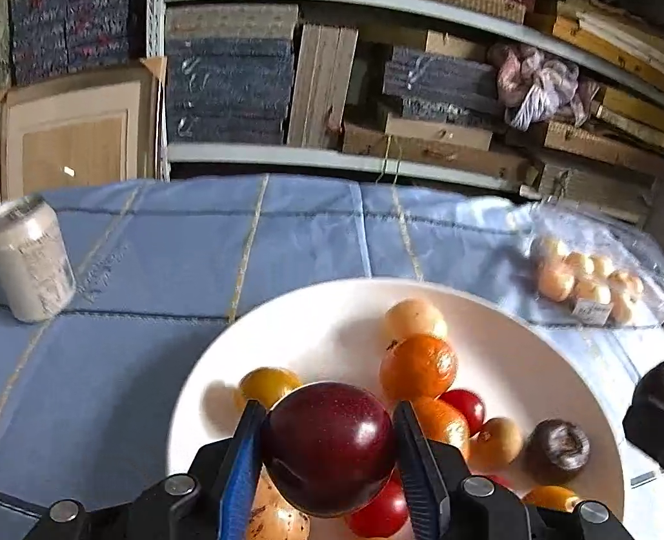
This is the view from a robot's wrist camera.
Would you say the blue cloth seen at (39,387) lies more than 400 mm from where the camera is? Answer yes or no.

no

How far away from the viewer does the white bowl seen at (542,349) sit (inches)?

Around 9.8 in.

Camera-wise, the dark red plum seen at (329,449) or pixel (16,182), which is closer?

That would be the dark red plum seen at (329,449).

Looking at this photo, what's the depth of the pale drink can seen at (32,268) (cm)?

About 23.2 cm.

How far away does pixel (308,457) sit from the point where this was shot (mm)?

I'd estimate 92 mm.

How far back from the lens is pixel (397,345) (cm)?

Looks like 21.8 cm.

